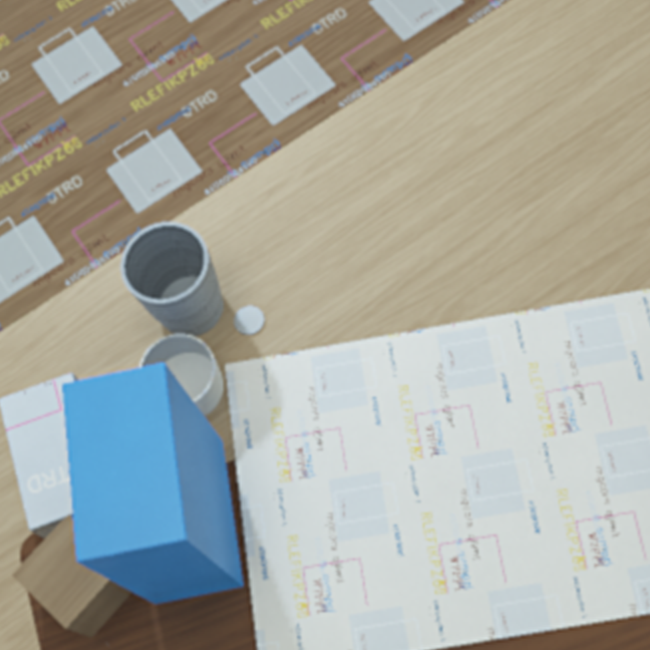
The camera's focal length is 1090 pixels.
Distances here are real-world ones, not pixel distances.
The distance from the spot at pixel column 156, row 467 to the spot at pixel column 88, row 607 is 14.2 centimetres.
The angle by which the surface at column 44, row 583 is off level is 0 deg.
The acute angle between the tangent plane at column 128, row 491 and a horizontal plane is 0 deg.
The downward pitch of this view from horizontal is 67 deg.
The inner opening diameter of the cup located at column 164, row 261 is 5.3 centimetres.
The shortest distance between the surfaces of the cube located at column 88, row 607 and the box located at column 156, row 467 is 0.5 centimetres.
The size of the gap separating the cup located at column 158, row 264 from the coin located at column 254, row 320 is 1.0 centimetres.
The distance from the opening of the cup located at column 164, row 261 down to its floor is 7.0 centimetres.
